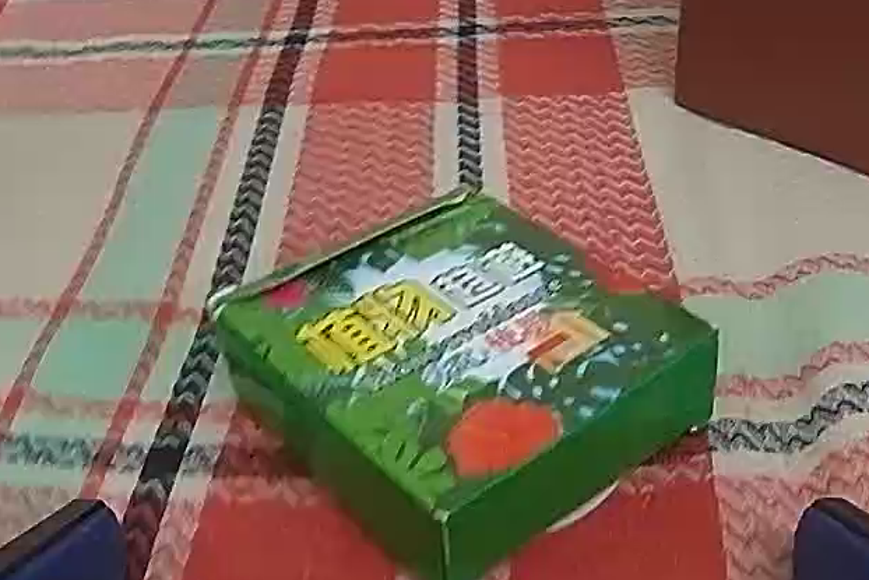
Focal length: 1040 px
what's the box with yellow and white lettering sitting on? It's sitting on a plaid cloth.
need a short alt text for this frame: A green printed box on a red, white and pale green plaid cloth, seen between two dark blue gripper tips.
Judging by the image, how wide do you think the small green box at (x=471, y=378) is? 56 millimetres
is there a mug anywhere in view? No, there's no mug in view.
